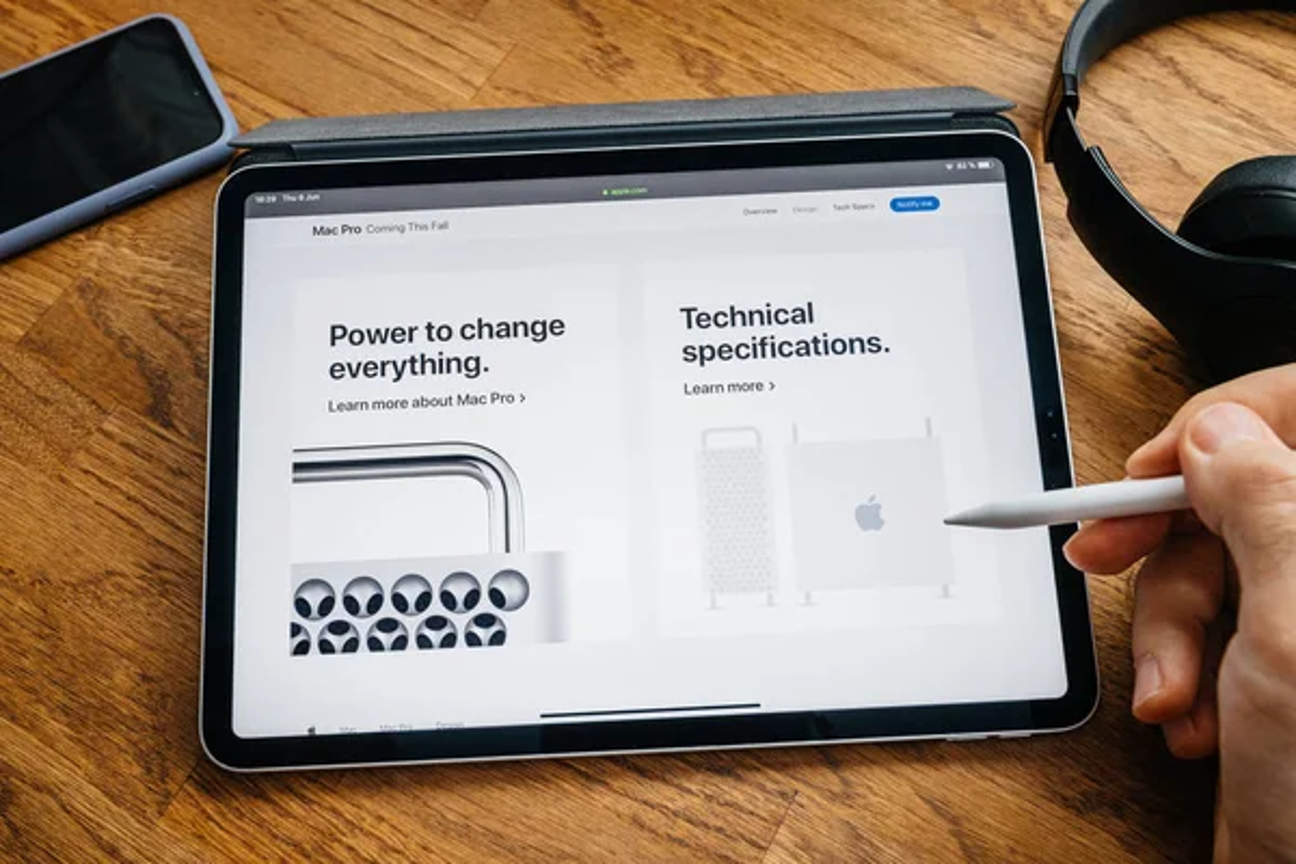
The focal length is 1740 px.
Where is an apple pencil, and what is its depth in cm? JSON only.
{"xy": [1081, 504], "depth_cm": 46.6}
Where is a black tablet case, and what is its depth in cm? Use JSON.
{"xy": [621, 126], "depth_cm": 54.1}
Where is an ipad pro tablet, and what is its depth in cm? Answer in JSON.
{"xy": [636, 456], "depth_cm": 52.0}
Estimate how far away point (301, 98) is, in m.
0.56
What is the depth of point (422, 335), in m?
0.53
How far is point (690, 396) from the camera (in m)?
0.52
